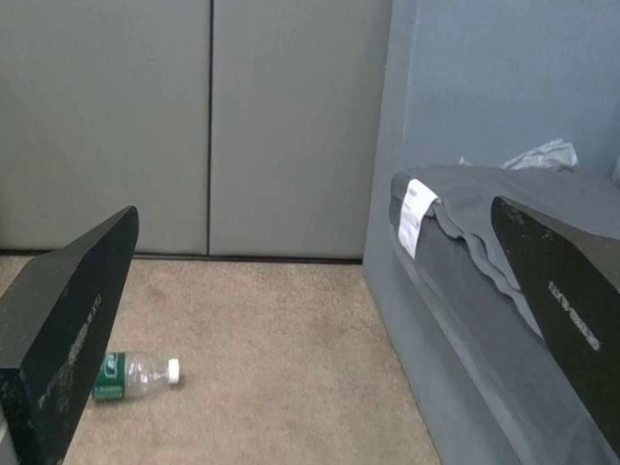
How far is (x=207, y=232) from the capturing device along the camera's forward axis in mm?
1005

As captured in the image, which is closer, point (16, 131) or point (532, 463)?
point (532, 463)

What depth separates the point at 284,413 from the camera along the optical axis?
2.413 feet

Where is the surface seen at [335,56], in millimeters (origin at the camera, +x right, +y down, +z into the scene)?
(53, -271, 908)

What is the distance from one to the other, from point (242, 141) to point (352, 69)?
0.257m

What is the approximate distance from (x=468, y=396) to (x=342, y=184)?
51.0 centimetres

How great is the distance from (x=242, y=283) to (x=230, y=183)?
171mm

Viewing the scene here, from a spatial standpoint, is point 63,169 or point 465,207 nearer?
point 465,207

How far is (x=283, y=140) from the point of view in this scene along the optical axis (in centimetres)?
95.5

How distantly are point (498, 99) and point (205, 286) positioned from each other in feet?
2.148

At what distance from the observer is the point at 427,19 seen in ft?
2.553

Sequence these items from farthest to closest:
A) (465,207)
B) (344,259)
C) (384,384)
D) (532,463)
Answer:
(344,259), (384,384), (465,207), (532,463)

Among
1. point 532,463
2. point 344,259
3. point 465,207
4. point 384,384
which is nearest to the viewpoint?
point 532,463

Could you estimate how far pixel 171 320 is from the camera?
0.869m

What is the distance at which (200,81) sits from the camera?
2.864 feet

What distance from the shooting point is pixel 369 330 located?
94.5 centimetres

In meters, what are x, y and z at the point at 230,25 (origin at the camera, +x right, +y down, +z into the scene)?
(-0.154, -0.301, 0.842)

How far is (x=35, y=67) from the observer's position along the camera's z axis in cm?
79.8

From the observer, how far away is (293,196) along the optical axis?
1.013m

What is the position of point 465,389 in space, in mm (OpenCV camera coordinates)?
(202, 153, 600)

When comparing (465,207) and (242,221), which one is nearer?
(465,207)

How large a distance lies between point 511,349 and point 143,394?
1.787ft

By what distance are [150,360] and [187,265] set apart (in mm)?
324
